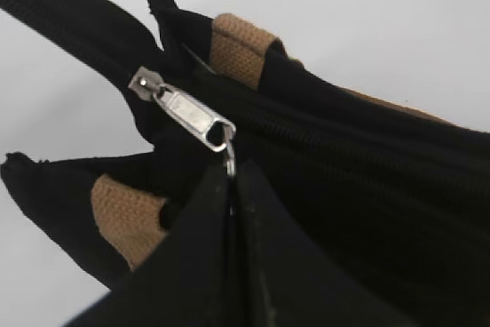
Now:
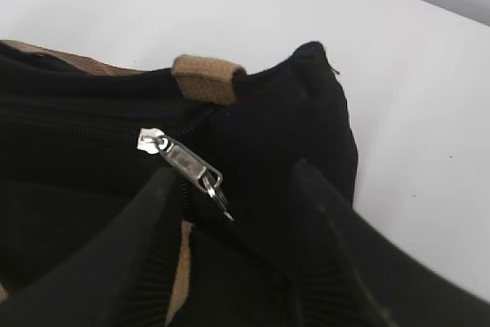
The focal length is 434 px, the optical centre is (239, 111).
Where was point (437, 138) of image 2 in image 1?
out of view
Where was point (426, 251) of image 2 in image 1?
out of view
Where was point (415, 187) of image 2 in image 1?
out of view
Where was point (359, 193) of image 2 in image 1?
out of view
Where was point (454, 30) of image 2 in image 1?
out of view
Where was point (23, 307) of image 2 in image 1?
on the gripper
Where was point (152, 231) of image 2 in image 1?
on the gripper
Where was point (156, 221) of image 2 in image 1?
on the gripper
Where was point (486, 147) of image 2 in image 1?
out of view
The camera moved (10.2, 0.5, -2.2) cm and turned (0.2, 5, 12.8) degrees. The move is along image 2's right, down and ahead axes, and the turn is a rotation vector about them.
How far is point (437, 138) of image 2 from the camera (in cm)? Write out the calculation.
In image 1: out of view, so can't triangulate
Estimated depth ~ 31.4 cm
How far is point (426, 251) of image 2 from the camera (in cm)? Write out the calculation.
In image 1: out of view, so can't triangulate
Estimated depth ~ 28.1 cm
